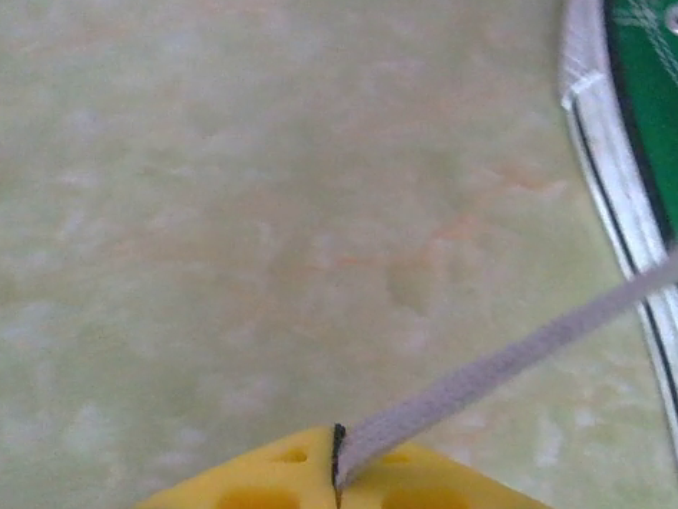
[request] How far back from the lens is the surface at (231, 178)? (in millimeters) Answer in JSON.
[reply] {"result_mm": 197}
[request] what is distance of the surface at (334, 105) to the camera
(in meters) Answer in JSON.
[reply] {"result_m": 0.206}
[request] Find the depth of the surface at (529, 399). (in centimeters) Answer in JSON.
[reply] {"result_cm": 18.0}
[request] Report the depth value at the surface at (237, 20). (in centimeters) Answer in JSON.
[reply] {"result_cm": 21.5}
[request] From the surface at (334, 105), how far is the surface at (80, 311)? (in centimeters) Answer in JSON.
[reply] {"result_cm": 11.3}
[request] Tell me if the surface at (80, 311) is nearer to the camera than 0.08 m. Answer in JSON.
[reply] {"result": false}
